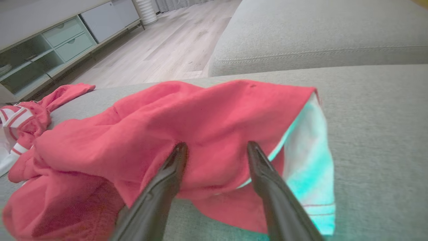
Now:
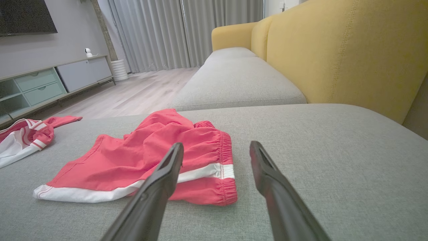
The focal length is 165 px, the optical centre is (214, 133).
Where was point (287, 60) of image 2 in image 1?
out of view
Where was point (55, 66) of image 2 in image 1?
[79, 13]
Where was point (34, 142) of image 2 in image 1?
[15, 147]
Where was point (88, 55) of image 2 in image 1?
out of view
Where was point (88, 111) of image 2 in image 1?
[120, 64]
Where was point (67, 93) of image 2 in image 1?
[97, 44]
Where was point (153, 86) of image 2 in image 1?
[185, 27]
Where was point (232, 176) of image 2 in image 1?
out of view
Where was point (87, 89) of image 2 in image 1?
[118, 37]
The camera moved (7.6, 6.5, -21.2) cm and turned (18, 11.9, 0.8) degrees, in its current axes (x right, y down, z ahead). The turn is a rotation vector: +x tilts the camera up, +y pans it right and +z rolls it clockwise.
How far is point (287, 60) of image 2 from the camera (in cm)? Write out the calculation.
Match in image 1: out of view, so can't triangulate
Depth by eye ≈ 88.3 cm
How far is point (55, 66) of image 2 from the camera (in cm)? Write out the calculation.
Match in image 1: (79, 13)
Lens distortion: too large to triangulate
Depth by eye ≈ 183.7 cm
